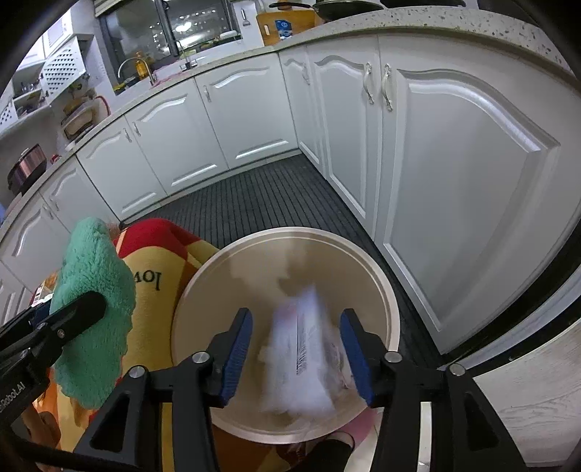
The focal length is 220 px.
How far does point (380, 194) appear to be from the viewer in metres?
0.579

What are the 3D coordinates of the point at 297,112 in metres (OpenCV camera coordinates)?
(0.025, -0.787, 1.032)

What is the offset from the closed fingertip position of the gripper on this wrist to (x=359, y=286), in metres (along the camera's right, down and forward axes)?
(0.087, 0.001, 0.156)

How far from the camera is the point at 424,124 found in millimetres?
297

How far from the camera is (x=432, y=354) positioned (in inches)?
19.55

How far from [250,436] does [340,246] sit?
0.238 meters

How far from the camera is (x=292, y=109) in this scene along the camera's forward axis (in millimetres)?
1093

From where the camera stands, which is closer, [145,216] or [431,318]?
[431,318]

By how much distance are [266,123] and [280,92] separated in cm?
21.4

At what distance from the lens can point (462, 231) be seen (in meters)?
0.315

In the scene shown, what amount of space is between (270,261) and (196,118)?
114.1cm

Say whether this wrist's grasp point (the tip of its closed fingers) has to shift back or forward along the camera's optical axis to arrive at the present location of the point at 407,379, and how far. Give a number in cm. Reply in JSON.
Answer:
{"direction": "back", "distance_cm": 6.7}

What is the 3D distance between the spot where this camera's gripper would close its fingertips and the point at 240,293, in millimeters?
237

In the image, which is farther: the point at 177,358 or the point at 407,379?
the point at 177,358

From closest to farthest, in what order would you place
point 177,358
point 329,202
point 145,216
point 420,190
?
point 177,358 < point 420,190 < point 329,202 < point 145,216

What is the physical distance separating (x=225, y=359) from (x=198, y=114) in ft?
4.344

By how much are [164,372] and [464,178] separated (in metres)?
0.416

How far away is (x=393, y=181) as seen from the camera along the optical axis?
48.6cm

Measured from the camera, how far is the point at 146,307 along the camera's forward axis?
19.7 cm

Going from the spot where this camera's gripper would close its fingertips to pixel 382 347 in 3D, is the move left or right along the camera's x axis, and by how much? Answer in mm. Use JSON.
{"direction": "right", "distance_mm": 37}

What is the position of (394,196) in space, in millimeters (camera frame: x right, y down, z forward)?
(260, -157, 514)

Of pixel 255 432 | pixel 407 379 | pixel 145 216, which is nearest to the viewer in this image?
pixel 407 379

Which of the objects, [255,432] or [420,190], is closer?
[255,432]

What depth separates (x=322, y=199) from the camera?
1.019 meters

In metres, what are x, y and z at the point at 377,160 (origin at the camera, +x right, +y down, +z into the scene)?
(0.221, -0.255, 0.519)

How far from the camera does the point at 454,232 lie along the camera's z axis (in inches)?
13.31

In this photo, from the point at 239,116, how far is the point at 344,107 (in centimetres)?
77.1
